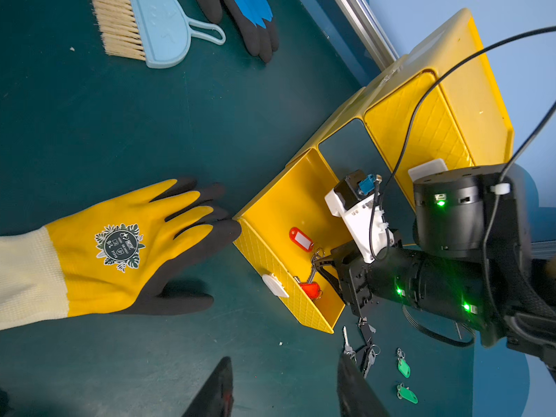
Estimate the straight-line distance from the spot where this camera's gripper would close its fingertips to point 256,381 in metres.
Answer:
0.243

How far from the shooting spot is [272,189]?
347 millimetres

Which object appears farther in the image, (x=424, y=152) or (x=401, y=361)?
(x=401, y=361)

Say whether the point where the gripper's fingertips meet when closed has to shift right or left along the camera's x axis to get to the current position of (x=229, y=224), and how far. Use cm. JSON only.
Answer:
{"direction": "left", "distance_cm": 5.5}

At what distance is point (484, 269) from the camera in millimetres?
150

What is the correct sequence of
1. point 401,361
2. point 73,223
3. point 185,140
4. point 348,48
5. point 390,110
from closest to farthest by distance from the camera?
point 73,223 < point 390,110 < point 185,140 < point 401,361 < point 348,48

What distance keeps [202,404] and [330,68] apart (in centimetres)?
53.9

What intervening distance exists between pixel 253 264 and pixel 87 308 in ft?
0.553

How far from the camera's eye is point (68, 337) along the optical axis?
20.5 cm

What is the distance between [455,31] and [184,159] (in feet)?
1.061

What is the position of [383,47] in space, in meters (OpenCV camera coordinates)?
(0.203, -0.289, 0.457)

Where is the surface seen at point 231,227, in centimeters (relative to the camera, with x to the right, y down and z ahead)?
(-5.0, 2.0, 25.4)

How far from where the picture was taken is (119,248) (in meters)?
0.215

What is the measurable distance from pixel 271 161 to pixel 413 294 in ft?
0.814

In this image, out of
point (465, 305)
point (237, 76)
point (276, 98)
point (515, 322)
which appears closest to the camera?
point (515, 322)

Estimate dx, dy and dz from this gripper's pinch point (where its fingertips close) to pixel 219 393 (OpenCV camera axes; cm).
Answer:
(-2.1, -0.2, -2.3)

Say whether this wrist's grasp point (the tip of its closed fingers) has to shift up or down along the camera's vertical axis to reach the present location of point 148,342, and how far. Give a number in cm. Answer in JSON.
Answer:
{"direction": "down", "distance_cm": 7.2}

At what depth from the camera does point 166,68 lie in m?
0.301

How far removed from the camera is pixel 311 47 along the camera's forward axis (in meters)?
0.461

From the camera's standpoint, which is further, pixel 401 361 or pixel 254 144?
pixel 401 361

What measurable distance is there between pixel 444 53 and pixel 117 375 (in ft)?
1.362

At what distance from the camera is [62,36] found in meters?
0.250

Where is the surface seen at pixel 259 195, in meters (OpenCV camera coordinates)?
(-0.025, -0.015, 0.320)

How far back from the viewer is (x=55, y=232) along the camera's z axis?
199 mm

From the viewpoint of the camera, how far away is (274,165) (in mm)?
361

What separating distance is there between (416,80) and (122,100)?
299 millimetres

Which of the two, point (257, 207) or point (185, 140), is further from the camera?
point (257, 207)
